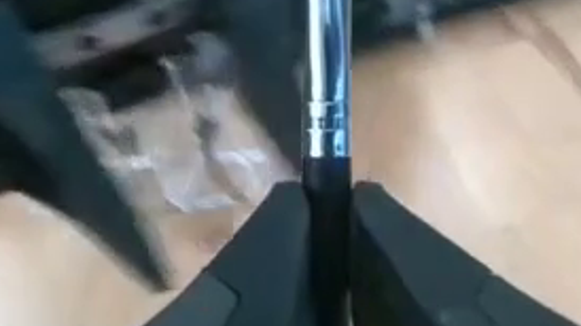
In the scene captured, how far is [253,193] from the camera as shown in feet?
1.52

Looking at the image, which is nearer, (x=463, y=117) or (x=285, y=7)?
(x=285, y=7)

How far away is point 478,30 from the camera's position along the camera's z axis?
566 mm

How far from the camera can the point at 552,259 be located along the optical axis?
14.24 inches

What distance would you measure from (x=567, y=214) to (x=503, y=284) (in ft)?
1.09

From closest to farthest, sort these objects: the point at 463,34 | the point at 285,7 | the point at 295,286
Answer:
the point at 295,286 < the point at 285,7 < the point at 463,34

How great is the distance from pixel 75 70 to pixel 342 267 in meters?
0.12

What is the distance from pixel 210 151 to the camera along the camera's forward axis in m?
0.49

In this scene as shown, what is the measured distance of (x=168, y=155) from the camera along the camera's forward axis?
50.7cm

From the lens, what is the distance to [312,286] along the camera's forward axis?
3.91 inches

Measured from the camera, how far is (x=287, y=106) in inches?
6.44

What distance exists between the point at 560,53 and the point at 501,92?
61mm

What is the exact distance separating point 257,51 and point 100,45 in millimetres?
49

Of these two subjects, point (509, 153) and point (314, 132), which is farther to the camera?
point (509, 153)

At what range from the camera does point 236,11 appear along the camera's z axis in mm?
174

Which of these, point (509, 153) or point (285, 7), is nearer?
point (285, 7)

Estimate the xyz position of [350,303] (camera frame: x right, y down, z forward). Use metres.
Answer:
(0.009, 0.021, 0.105)

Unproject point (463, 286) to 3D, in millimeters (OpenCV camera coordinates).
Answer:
(18, 13, 74)

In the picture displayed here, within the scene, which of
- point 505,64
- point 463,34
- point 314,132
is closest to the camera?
point 314,132

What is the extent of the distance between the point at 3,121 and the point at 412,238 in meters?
0.11

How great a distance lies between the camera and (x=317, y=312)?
99 millimetres

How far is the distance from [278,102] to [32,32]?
0.237 ft

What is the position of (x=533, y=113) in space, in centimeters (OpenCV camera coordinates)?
(16.0, -3.4, 46.2)
